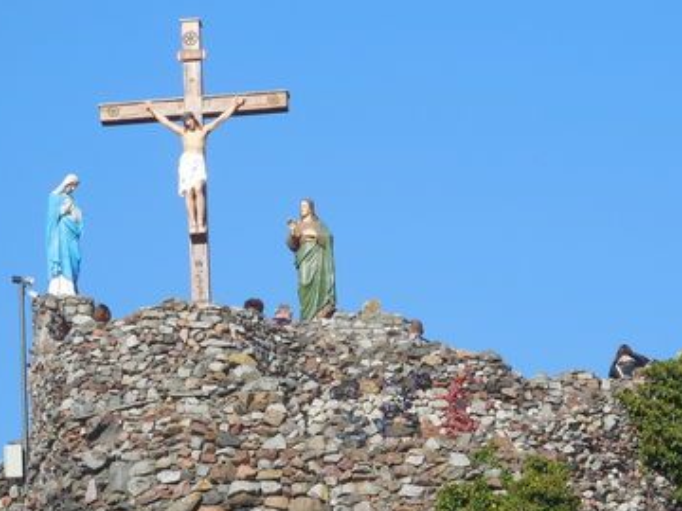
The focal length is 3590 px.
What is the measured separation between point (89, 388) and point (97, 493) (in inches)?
79.1

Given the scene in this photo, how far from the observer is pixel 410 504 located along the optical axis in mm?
52525

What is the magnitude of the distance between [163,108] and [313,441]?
7161 millimetres

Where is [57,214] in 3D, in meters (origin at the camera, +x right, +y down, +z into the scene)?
(-4.42, -0.64, 56.02)

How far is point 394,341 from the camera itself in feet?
180

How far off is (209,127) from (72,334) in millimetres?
4661

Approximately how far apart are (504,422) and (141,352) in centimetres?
555

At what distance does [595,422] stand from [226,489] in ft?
21.2

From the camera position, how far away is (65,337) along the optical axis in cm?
5427

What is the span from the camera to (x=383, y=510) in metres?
52.3

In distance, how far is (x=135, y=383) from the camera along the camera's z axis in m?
53.1

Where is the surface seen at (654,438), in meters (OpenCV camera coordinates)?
(4.77, 2.78, 54.70)

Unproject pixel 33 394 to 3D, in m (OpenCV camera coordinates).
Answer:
(-4.71, 2.13, 54.90)

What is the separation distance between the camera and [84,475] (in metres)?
52.1

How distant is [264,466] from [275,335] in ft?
10.1

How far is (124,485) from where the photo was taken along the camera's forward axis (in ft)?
170

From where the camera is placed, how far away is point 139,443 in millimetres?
52198

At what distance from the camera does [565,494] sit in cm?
5284
